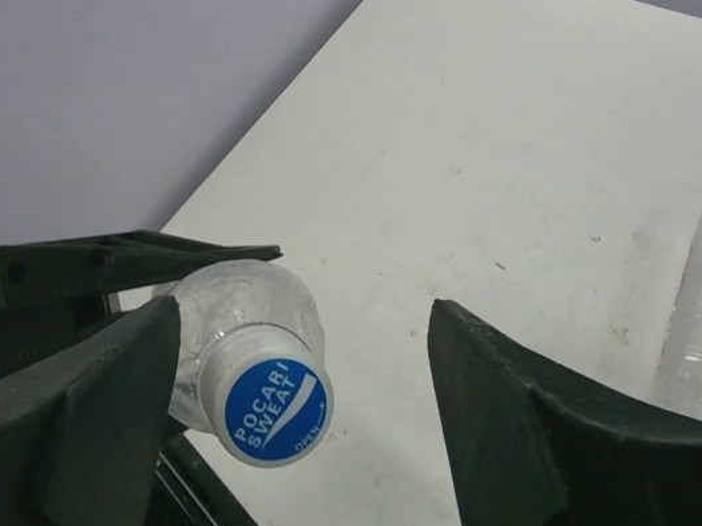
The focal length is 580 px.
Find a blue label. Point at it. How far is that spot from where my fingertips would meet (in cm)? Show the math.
Where the fingertips would meet: pixel (302, 306), depth ≈ 14.9 cm
Blue label: pixel (277, 396), depth ≈ 13.5 cm
Forward = object depth - fingertip depth = 13.5 - 14.9 = -1.4 cm
Right of the fingertips ≈ -0.5 cm
Down from the fingertips ≈ 1.9 cm
Straight-line distance = √(forward² + right² + down²) = √((-1.4)² + (-0.5)² + 1.9²) = 2.4 cm
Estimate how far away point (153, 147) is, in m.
0.718
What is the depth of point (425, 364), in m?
0.568
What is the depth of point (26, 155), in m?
0.611
